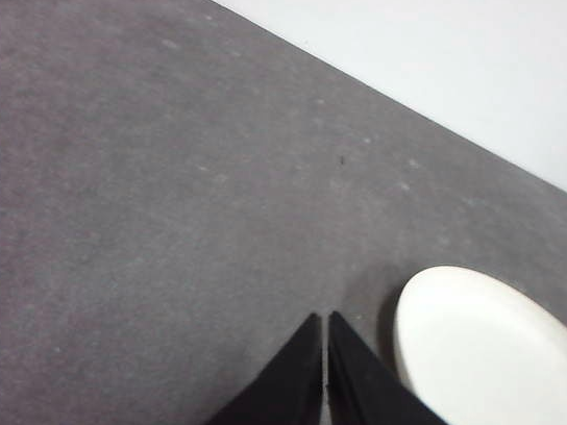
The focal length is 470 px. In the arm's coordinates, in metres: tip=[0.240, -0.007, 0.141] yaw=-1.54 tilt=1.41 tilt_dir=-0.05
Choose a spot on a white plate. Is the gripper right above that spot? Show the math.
White plate: at (486, 357)
Spot straight below the gripper: below the picture
Offset right in the picture: about 0.184 m
Offset up in the picture: about 0.151 m
Picture right, in the arm's axes = (cos(yaw), sin(yaw)) = (cos(-1.54), sin(-1.54)) = (0.031, -1.000)
Picture up, in the arm's axes = (-sin(yaw), cos(yaw)) = (1.000, 0.031)
Move = offset right * picture right + offset up * picture up = 0.184 * (0.031, -1.000) + 0.151 * (1.000, 0.031) = (0.157, -0.179) m
Target = tip + move = (0.240, -0.007) + (0.157, -0.179) = (0.397, -0.186) m
Length of the move = sqrt(0.157^2 + (-0.179)^2) = 0.238 m
Lined up (within 0.02 m)? 0.238 >= 0.02, so no
